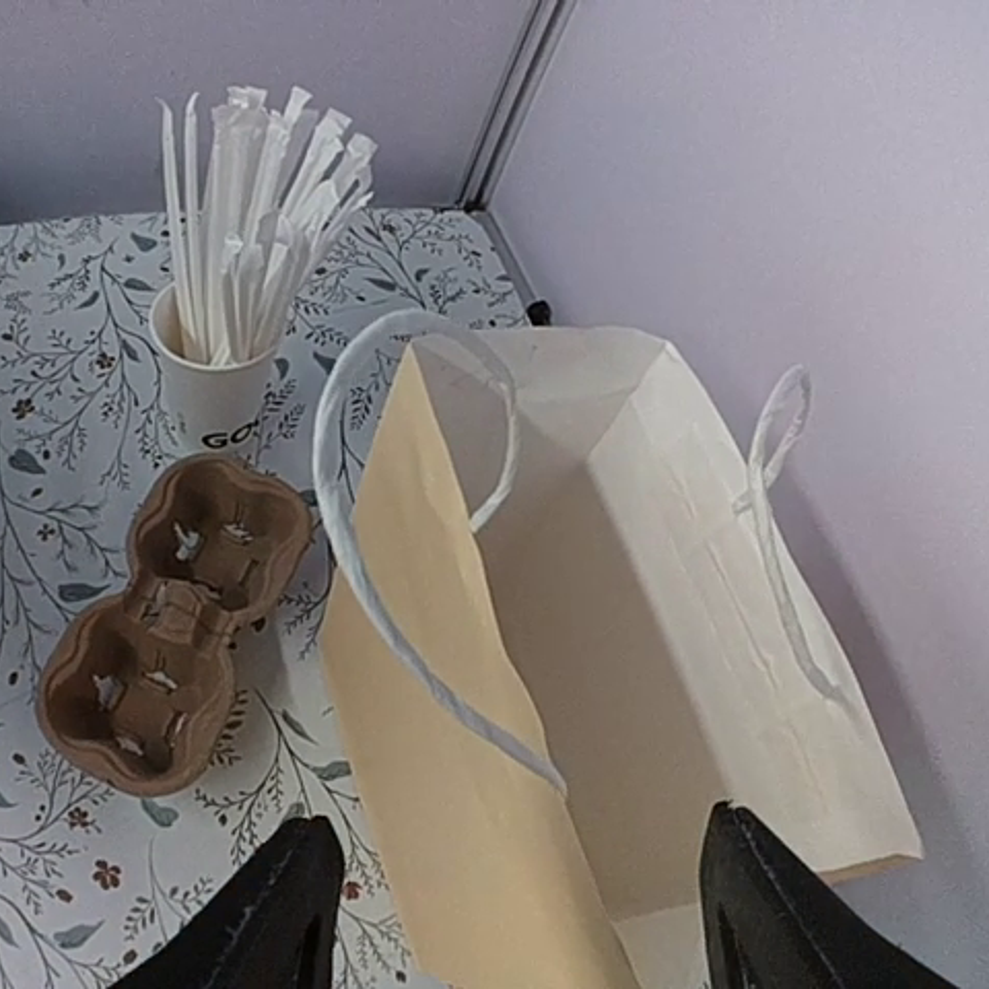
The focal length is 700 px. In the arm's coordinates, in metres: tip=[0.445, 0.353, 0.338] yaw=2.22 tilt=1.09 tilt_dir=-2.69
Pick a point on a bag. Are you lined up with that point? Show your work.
Bag: at (617, 623)
Spot straight below the gripper: (314, 896)
Error right in the image ≈ 0.106 m
Error up in the image ≈ 0.117 m
Image right, in the arm's axes = (cos(yaw), sin(yaw)) = (cos(2.22), sin(2.22)) = (-0.605, 0.797)
Image up, in the arm's axes = (-sin(yaw), cos(yaw)) = (-0.797, -0.605)
Move = error right × image right + error up × image up = 0.106 × (-0.605, 0.797) + 0.117 × (-0.797, -0.605) = (-0.157, 0.014) m
Goal = tip + move = (0.445, 0.353) + (-0.157, 0.014) = (0.288, 0.367) m
Distance to move = √((-0.157)² + 0.014²) = 0.158 m
Lined up (within 0.02 m)? 0.158 ≥ 0.02, so no
